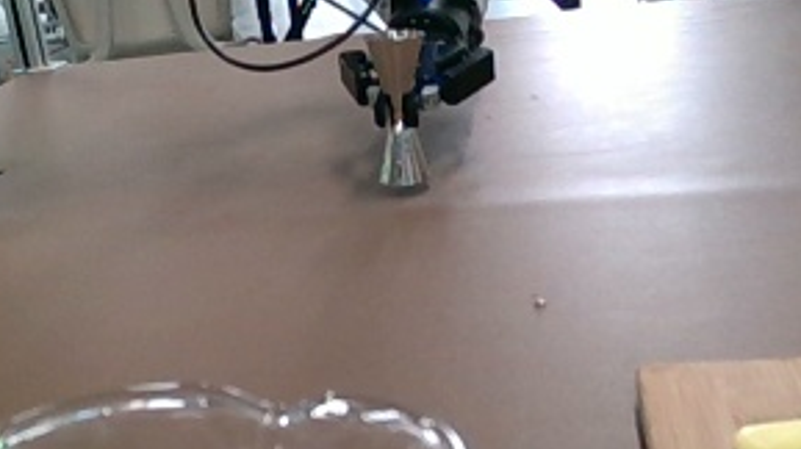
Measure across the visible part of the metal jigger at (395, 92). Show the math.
Actual size ≈ 12.1 cm
Opposite edges: (394, 31), (398, 186)
Apparent size = sqrt((398 - 394)^2 + (186 - 31)^2) = 155 px
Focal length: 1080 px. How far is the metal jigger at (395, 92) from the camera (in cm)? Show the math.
Depth = focal length * actual size / apparent size = 1080 * 12.1 / 155 = 84.3 cm
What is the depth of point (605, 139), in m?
0.92
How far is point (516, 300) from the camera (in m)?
0.64
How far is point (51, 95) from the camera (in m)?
1.45
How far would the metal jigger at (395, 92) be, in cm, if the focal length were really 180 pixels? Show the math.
Depth = focal length * actual size / apparent size = 180 * 12.1 / 155 = 14.1 cm
